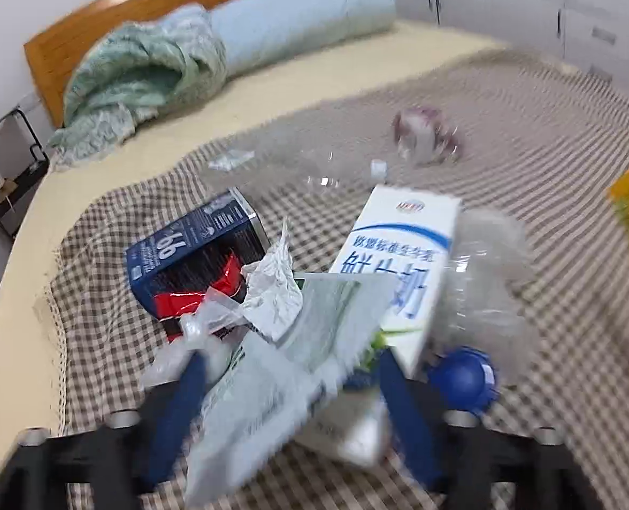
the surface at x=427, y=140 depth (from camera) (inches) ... 15.3
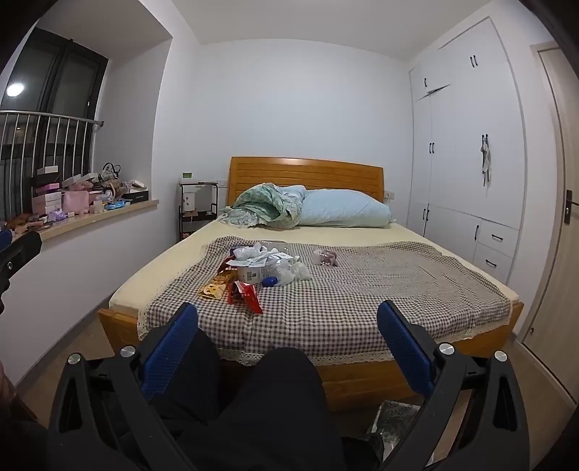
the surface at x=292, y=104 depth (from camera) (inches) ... 86.9
